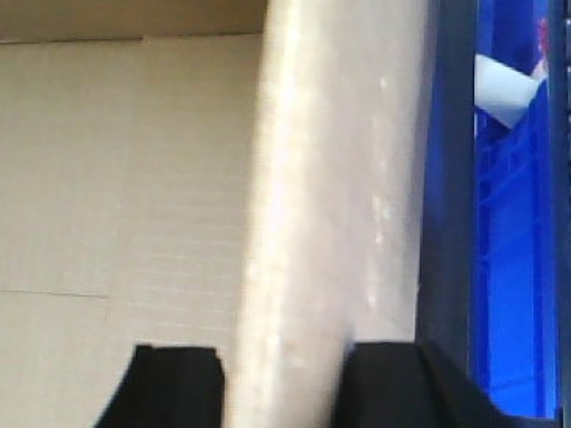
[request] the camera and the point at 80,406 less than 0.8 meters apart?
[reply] Yes
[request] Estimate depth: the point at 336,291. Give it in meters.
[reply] 0.107 meters
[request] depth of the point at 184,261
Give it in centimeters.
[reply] 34.0 centimeters
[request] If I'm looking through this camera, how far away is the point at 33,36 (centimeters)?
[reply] 38.1 centimeters
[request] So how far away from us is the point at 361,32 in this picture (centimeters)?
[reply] 11.5 centimeters
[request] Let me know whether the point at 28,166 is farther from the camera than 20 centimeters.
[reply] Yes
